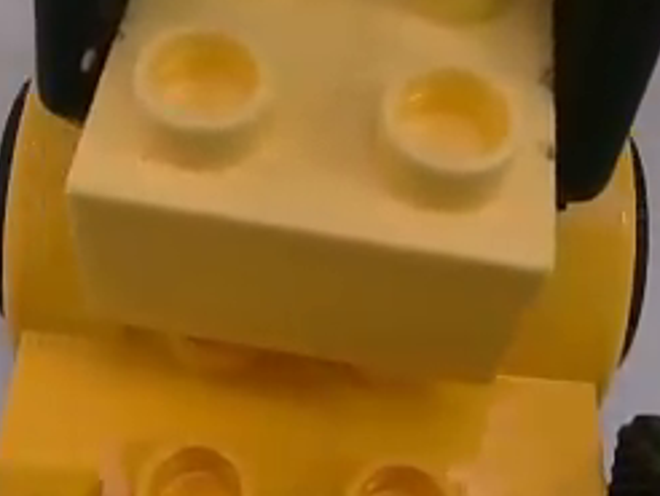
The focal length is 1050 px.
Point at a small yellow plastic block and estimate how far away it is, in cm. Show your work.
Location: (312, 172)
Edges: (101, 82), (550, 145)
Size in the image = √((550 − 101)² + (145 − 82)²) = 453 px
Real size ≈ 3.2 cm
Distance = focal length × real size / size in the image = 1050 × 3.2 / 453 = 7.4 cm
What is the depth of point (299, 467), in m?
0.085
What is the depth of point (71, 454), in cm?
8.6
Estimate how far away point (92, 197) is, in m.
0.071
